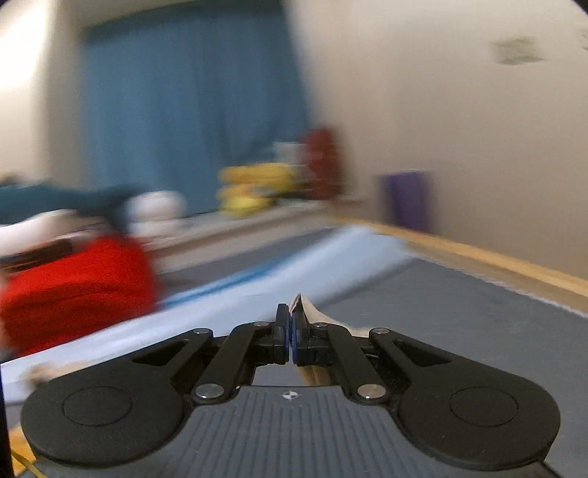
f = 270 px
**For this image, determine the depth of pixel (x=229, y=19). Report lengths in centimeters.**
Approximately 162 centimeters

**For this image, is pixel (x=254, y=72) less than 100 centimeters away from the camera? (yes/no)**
No

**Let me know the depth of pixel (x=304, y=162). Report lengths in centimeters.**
Approximately 146 centimeters

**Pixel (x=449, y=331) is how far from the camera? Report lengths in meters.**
Approximately 0.45 meters

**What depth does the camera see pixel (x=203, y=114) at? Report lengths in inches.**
Approximately 68 inches

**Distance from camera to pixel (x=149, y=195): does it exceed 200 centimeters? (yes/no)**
No

